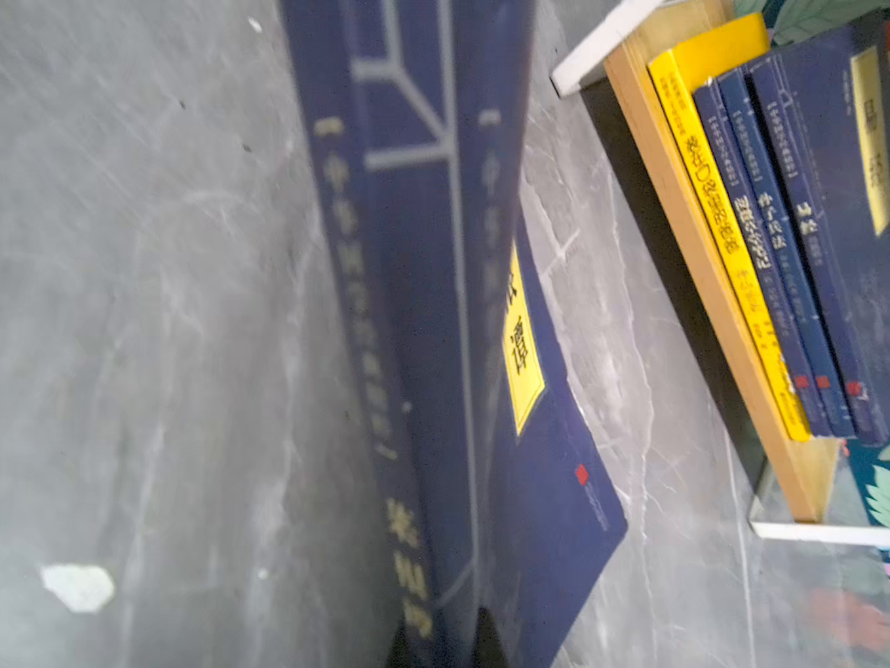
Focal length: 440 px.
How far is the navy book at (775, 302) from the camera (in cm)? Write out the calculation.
Real size ≈ 18.1 cm
Edge pixels: (703, 85), (820, 436)
Size in pixels = √((820 − 703)² + (436 − 85)²) = 370 px
Depth = focal length × real size / size in pixels = 440 × 18.1 / 370 = 21.5 cm
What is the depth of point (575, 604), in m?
0.181
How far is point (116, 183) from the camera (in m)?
0.110
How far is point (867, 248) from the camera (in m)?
0.242
